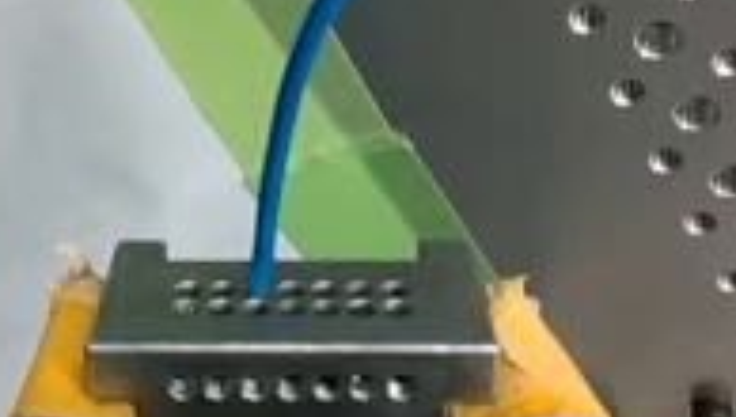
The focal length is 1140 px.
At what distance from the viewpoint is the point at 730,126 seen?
0.236 meters

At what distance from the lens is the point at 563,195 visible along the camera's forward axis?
0.258 meters

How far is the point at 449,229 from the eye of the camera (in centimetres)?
27.2

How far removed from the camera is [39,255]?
311 mm

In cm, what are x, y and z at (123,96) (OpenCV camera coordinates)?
(-5.6, -2.6, 25.9)

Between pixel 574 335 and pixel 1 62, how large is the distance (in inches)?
6.12

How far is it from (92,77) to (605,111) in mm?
113

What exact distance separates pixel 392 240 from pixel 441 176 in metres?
0.025

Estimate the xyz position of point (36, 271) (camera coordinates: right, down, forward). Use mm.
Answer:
(-94, 18, 317)

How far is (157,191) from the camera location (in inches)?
11.05

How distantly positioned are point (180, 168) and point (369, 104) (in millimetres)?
54

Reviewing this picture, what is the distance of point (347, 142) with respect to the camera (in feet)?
0.842

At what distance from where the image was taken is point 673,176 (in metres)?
0.249

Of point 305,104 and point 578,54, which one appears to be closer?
point 578,54

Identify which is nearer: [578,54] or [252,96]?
[578,54]

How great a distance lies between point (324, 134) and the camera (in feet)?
0.839

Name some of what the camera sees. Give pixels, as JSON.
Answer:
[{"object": "blue cable", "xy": [316, 39]}]

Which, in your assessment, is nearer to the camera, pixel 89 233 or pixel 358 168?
pixel 358 168
